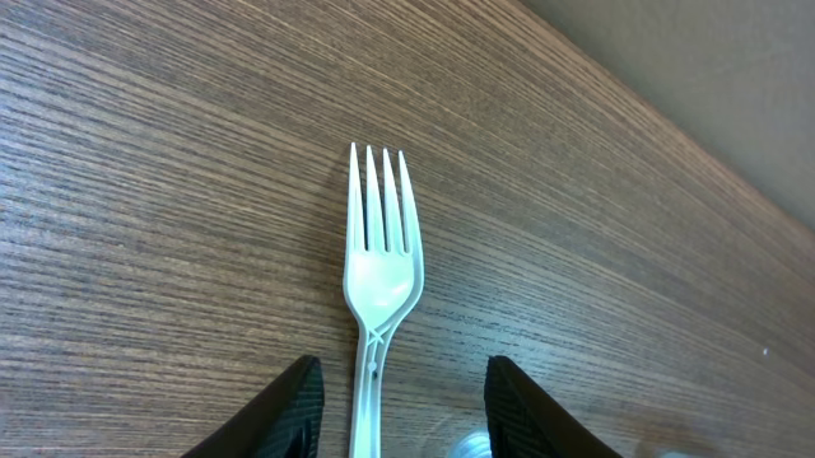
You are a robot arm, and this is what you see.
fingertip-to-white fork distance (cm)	4.1
